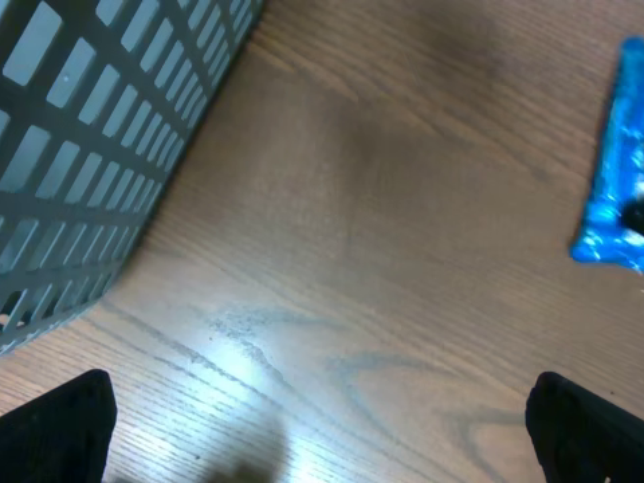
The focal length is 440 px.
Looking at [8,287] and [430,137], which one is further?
[430,137]

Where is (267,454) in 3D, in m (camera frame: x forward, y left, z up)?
(0.367, 0.046, -0.180)

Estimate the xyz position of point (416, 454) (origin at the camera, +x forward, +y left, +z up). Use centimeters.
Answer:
(36.9, -8.0, -18.1)

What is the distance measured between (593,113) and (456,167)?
131 millimetres

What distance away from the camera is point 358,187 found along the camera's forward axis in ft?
1.24

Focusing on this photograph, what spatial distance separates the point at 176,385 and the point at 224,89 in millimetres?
259

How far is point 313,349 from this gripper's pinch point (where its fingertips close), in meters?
0.28

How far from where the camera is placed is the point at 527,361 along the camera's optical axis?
0.37 m

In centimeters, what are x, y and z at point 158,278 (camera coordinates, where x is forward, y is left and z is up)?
(37.1, 14.0, -3.2)

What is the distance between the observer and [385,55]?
1.252ft

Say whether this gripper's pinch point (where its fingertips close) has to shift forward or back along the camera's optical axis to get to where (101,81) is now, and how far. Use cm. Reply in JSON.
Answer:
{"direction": "forward", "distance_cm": 8.7}

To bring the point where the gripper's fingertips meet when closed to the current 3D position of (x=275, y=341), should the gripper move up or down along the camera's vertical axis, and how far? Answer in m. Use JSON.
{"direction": "down", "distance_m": 0.051}

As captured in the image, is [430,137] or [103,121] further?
[430,137]

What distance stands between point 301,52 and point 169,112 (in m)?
0.15

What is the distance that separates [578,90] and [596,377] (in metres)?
0.25

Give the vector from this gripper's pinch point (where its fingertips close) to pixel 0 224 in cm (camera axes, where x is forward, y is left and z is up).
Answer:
(6.8, 12.1, 4.0)

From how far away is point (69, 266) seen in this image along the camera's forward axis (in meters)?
0.25

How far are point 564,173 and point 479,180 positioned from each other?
0.07m

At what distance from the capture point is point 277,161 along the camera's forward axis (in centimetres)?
37.7

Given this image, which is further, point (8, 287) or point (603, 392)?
point (603, 392)

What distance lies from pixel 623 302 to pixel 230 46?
0.39m

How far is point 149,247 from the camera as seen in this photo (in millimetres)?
372

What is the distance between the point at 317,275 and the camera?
373 mm

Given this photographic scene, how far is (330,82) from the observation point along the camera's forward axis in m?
0.38

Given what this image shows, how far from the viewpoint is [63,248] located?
233 millimetres
